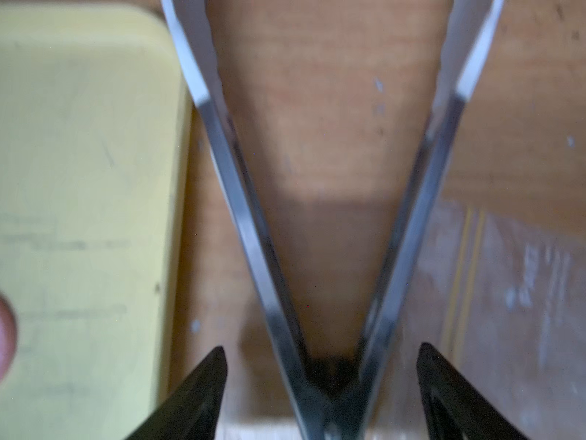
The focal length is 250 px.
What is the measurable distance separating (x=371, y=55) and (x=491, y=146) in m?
0.069

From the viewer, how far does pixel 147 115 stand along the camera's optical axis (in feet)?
0.404

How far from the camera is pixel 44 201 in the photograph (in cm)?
12.3

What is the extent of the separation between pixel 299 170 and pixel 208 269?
0.190 feet

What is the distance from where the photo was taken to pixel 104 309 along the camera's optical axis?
0.115 metres

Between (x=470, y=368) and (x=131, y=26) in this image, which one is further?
(x=131, y=26)

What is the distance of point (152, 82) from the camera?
0.410 ft

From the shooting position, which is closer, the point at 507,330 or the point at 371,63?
the point at 507,330

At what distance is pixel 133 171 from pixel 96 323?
0.063 metres

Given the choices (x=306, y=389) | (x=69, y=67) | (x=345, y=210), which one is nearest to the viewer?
(x=306, y=389)

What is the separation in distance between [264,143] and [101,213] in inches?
3.10

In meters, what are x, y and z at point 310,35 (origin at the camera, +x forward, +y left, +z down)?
(0.121, -0.009, -0.085)

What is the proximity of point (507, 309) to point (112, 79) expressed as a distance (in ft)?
0.672

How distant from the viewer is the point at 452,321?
0.098 metres

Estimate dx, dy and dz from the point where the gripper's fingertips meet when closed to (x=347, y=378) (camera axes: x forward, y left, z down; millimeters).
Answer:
(6, -13, 11)

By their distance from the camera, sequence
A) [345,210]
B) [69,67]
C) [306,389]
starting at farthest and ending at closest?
1. [69,67]
2. [345,210]
3. [306,389]

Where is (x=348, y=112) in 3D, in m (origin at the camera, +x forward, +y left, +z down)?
(0.114, -0.027, -0.047)

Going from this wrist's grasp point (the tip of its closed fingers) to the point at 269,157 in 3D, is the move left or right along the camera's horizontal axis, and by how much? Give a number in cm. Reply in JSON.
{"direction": "left", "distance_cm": 2.0}

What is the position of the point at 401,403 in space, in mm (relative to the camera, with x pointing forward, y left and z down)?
(97, -45, 70)

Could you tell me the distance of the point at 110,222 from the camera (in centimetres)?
11.9

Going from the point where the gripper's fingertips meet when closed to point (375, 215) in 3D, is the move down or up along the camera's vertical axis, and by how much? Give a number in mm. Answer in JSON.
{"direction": "up", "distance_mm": 52}

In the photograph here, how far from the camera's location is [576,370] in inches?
3.52

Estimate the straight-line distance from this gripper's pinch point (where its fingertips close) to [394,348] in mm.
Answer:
33

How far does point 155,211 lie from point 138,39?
0.081 metres

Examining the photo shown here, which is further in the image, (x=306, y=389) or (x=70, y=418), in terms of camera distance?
(x=70, y=418)

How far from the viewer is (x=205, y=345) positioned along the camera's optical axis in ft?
0.358

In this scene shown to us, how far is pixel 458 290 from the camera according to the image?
0.325ft
